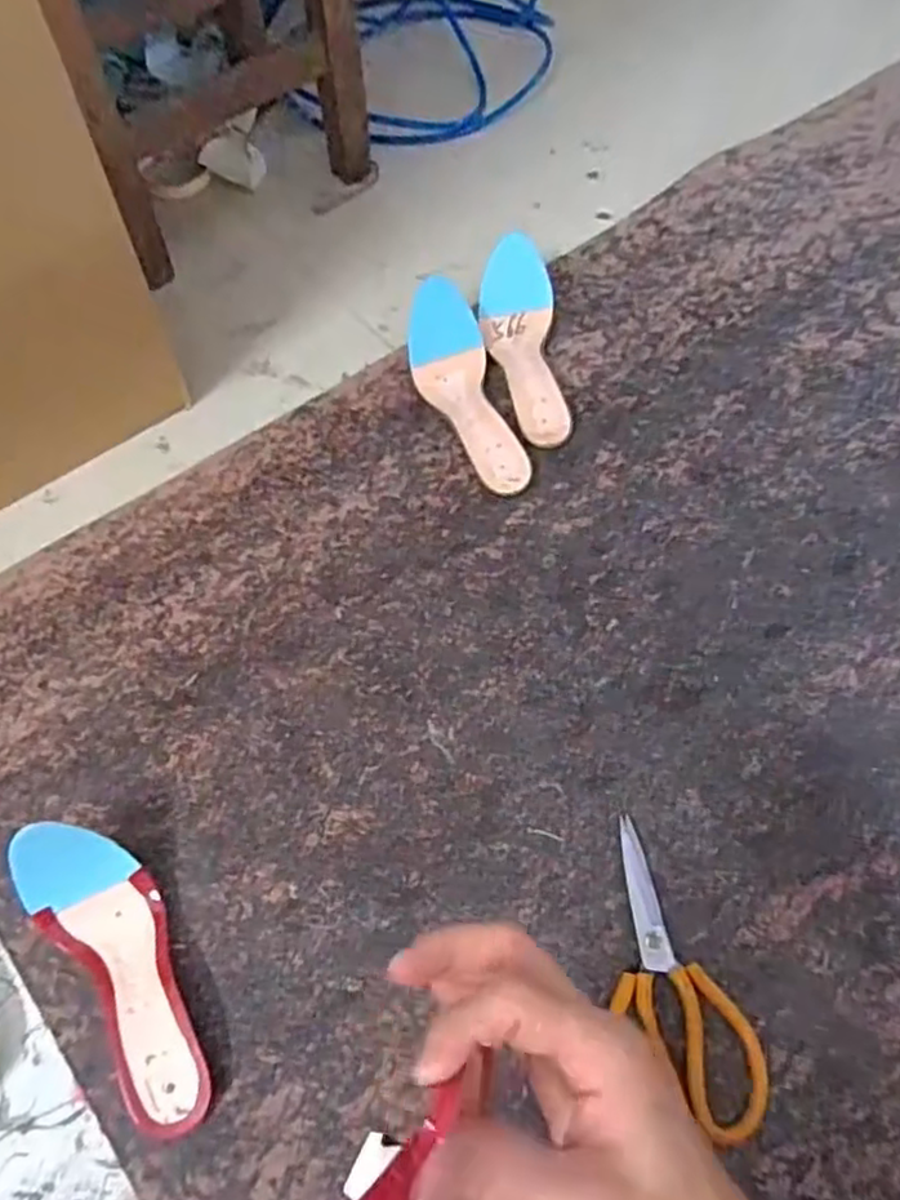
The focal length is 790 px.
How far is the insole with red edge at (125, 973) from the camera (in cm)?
53.0
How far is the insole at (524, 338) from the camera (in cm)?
78.2
